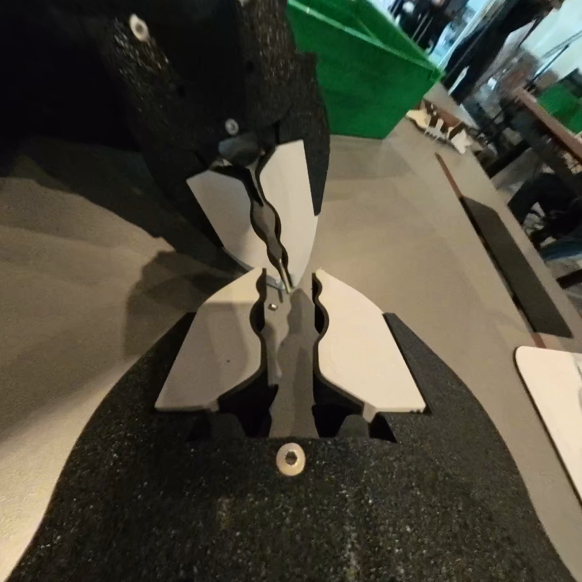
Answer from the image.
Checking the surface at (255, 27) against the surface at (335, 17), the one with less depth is the surface at (255, 27).
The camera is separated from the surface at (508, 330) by 0.284 m.
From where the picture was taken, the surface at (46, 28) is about 0.123 m away.
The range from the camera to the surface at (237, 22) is 0.094 m.
